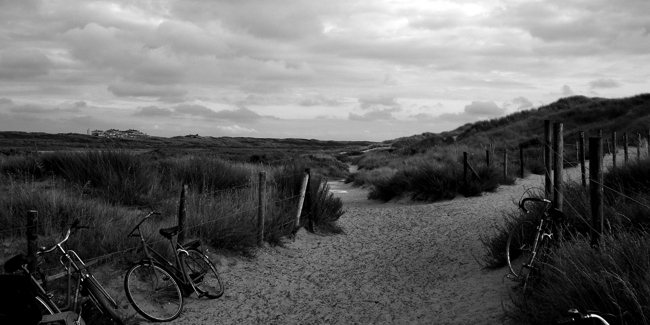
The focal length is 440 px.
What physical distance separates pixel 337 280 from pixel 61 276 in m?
3.89

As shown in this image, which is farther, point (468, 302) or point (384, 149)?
point (384, 149)

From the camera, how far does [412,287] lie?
21.3ft

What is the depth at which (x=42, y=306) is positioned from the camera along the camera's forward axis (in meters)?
3.84

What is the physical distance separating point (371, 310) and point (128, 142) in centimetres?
8167

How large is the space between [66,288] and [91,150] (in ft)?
21.4

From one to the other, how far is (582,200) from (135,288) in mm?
6311

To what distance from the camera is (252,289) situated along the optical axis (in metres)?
6.53

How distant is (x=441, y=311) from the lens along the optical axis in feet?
17.8

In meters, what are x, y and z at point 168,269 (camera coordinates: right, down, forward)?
(-1.94, 1.33, 5.41)

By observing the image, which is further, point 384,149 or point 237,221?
point 384,149

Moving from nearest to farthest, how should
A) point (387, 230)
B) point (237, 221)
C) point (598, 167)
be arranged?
point (598, 167) < point (237, 221) < point (387, 230)

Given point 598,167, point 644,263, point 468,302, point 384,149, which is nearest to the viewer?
point 644,263

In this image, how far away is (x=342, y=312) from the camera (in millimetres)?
5719

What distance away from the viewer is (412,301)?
597cm

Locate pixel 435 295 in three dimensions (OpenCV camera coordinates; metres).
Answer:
(1.53, 1.85, 6.04)

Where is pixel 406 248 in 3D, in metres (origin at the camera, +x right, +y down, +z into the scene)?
(1.63, 1.70, 8.69)

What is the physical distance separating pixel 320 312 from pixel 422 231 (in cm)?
480

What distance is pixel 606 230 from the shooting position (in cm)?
473

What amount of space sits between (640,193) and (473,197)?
751cm

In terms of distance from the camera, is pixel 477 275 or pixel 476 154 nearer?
pixel 477 275

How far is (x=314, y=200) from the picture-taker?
399 inches

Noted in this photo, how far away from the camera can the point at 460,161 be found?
16.6 meters
